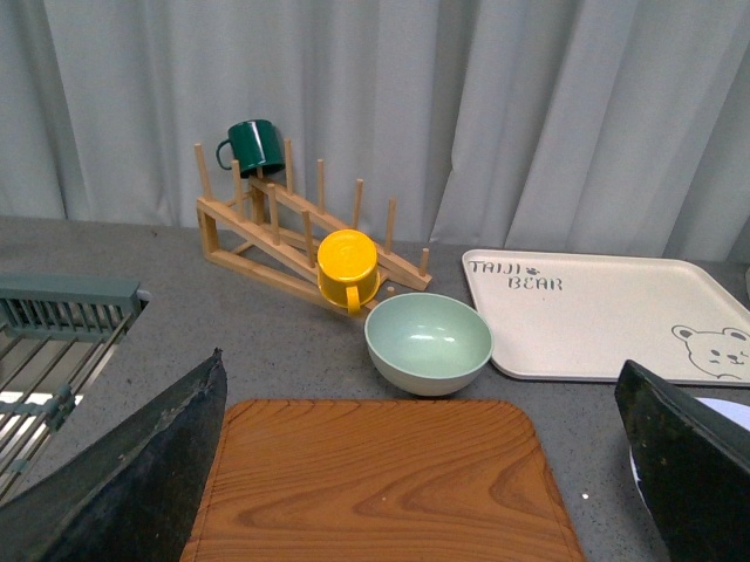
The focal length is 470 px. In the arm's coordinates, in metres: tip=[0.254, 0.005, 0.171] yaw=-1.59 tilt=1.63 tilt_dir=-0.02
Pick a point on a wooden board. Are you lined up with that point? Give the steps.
Wooden board: pixel (332, 480)
Spot straight below the gripper: below the picture
Offset right in the picture ≈ -0.038 m
Offset up in the picture ≈ 0.197 m
Picture right, in the arm's axes = (cos(yaw), sin(yaw)) = (cos(-1.59), sin(-1.59)) = (-0.019, -1.000)
Picture up, in the arm's axes = (-sin(yaw), cos(yaw)) = (1.000, -0.019)
Move = offset right × picture right + offset up × picture up = -0.038 × (-0.019, -1.000) + 0.197 × (1.000, -0.019) = (0.198, 0.034) m
Goal = tip + move = (0.254, 0.005) + (0.198, 0.034) = (0.452, 0.039) m
Length of the move = √(0.198² + 0.034²) = 0.201 m
Lined up (within 0.02 m)? 0.201 ≥ 0.02, so no
